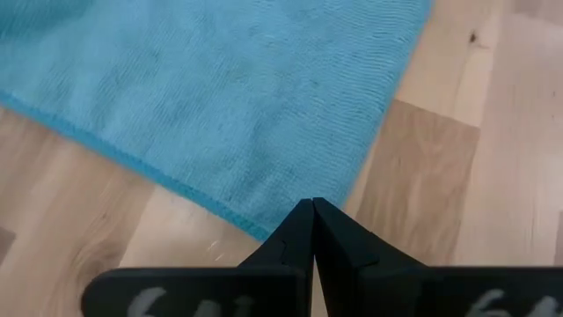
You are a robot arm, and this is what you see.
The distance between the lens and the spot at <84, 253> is 11.6 cm.
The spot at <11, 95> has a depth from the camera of 12.8 cm.
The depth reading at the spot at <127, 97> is 13.3 cm.
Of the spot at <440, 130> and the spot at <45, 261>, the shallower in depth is the spot at <45, 261>.
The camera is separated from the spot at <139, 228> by 12.0 cm.
